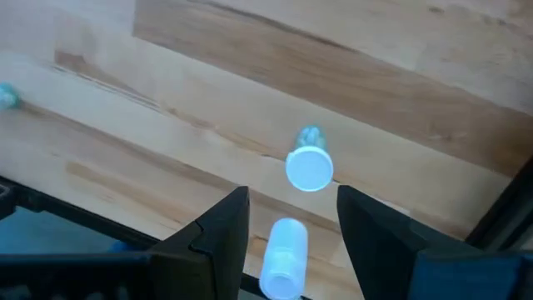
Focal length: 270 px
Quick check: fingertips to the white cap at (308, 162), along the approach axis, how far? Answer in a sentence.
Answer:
Depth-wise, along the approach, the white cap at (308, 162) lies in front of the fingers by 42 millimetres.
